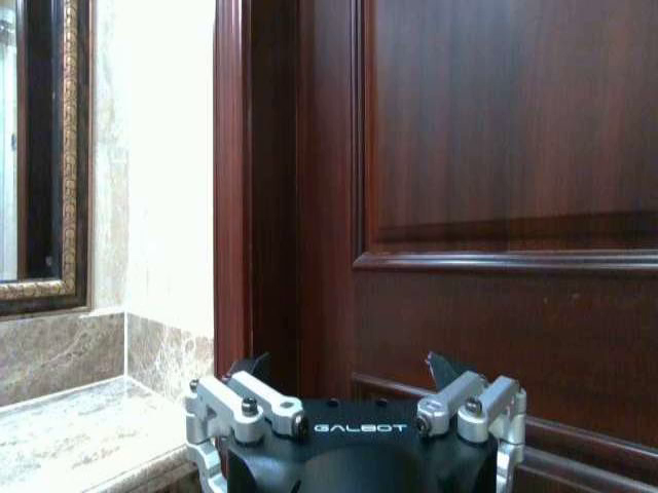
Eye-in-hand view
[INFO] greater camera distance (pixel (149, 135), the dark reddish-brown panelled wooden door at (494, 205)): pixel (149, 135)
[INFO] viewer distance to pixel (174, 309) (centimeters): 66
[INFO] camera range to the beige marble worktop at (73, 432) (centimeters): 54
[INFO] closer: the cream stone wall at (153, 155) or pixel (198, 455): pixel (198, 455)
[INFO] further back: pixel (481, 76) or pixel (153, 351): pixel (153, 351)
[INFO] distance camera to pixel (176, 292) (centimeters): 67
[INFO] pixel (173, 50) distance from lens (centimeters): 71
